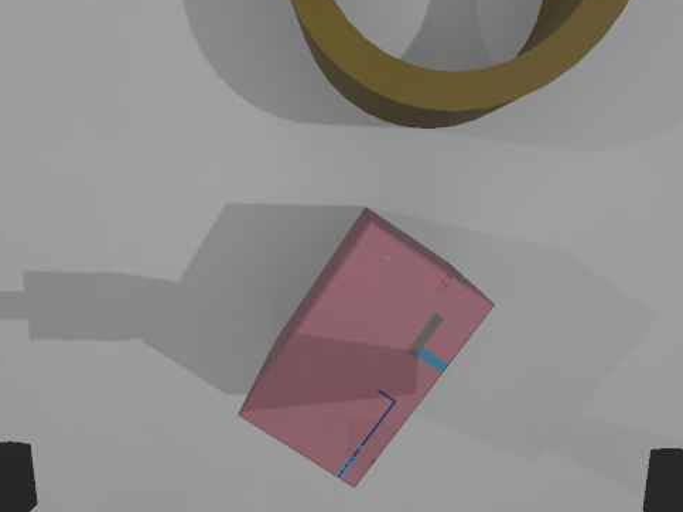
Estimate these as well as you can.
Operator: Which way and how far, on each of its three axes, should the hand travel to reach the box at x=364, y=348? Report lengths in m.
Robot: Travel 0.007 m to the right, 0.007 m up and 0.048 m forward.
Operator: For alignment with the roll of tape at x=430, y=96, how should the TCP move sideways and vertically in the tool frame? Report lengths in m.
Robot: 0.024 m to the right and 0.072 m up.
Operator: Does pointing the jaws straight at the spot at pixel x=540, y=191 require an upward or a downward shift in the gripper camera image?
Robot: Move the hand up.
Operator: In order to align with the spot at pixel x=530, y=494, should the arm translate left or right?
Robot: Right, as far as I can tell.
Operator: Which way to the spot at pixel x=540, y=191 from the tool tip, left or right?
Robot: I'd say right.
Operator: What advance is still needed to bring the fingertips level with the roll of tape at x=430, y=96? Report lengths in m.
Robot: 0.062 m from the fingertips.
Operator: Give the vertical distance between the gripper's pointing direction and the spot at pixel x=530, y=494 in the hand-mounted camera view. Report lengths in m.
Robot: It's 0.079 m down.
